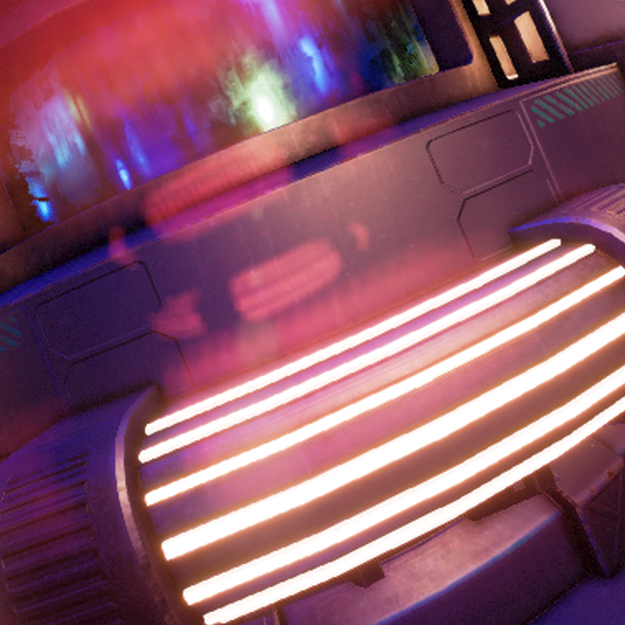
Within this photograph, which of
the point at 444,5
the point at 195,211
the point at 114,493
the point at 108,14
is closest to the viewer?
the point at 114,493

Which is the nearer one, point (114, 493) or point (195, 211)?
point (114, 493)

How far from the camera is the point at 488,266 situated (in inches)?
92.6

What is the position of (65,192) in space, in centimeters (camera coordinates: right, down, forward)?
(-148, -72, 293)

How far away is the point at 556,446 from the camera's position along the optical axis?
2011 mm

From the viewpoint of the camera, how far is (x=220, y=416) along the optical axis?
181 centimetres

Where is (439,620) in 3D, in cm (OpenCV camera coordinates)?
(57, 140, 276)

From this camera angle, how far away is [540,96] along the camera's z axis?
2622mm

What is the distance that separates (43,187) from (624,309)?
2.99 metres

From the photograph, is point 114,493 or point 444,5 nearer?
point 114,493

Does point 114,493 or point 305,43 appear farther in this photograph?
point 305,43

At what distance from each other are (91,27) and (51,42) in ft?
0.85

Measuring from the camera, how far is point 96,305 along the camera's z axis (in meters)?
2.21

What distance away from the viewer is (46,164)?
2.92 m

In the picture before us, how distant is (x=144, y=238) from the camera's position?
7.47 feet

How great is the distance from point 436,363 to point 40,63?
273cm

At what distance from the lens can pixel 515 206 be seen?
2484mm

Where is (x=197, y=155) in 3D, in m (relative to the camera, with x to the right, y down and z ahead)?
(-0.65, -0.88, 2.82)

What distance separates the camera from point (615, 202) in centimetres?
223

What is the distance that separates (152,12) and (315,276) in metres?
1.84

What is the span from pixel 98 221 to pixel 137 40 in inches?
41.7

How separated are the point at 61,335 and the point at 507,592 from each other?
2429 mm

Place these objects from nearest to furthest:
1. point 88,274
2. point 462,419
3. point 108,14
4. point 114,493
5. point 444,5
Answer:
point 114,493 < point 462,419 < point 88,274 < point 108,14 < point 444,5
